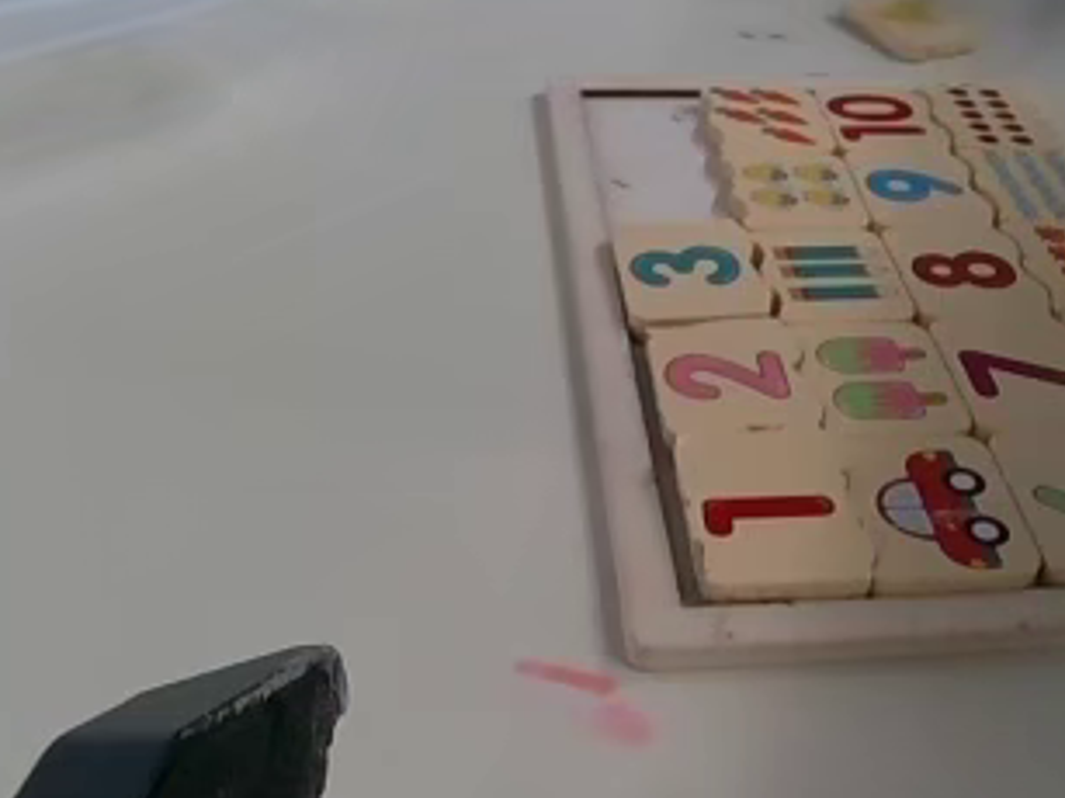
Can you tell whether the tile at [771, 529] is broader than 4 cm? no
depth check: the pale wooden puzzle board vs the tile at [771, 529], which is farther the pale wooden puzzle board
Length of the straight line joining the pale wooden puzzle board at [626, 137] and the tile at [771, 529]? 14.8 cm
